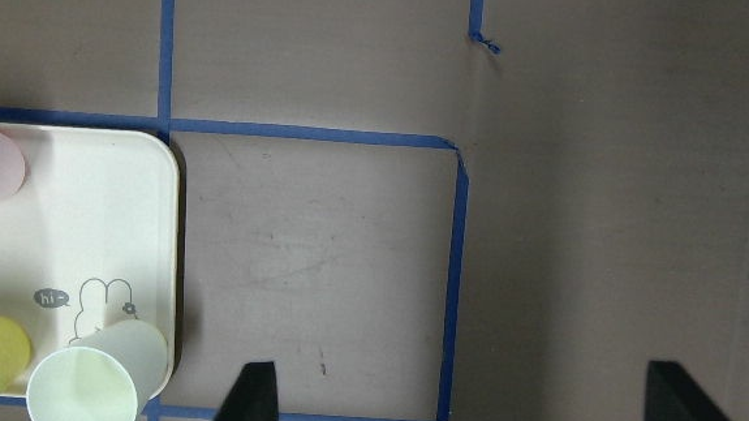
Where is the white cup @ [87, 391] left-right relative to the gripper fingers, and how far?

Looks like 268 mm to the left.

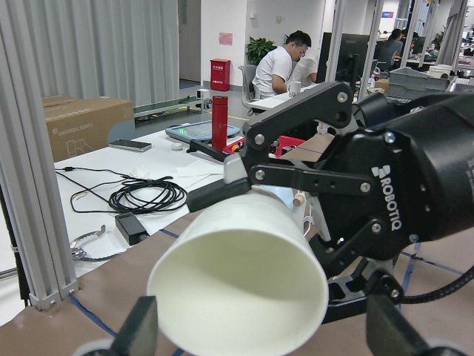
Where is the white cup @ [239, 285] left-right relative to the gripper fingers, and how far?

Looks like 12 mm to the left.

